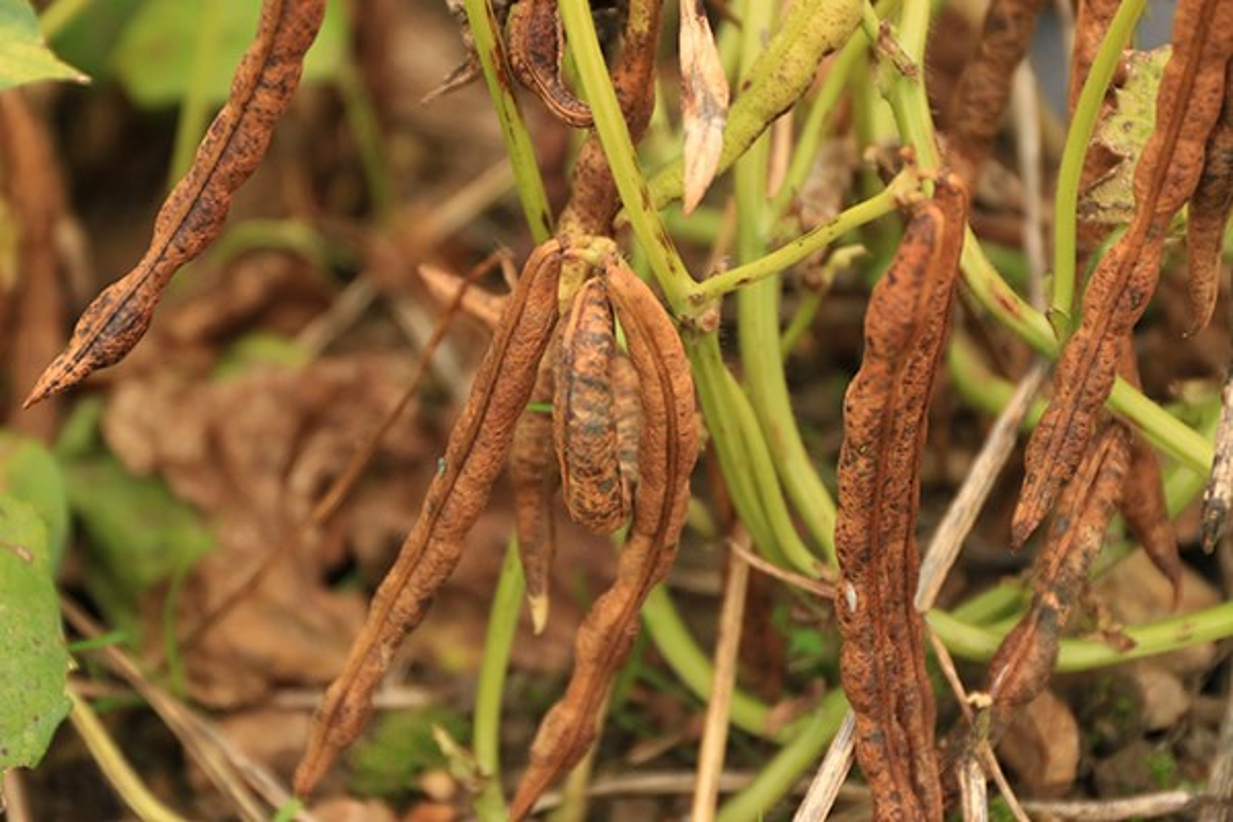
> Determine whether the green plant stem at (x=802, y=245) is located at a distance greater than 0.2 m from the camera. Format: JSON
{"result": true}
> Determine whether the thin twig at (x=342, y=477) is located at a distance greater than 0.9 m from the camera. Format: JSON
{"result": false}
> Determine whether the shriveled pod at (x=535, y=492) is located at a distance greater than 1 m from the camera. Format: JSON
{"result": false}
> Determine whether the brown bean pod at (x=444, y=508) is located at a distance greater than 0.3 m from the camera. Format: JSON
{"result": true}
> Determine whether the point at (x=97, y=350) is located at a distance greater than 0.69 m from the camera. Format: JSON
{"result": false}
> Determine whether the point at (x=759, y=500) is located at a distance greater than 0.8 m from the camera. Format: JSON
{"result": false}
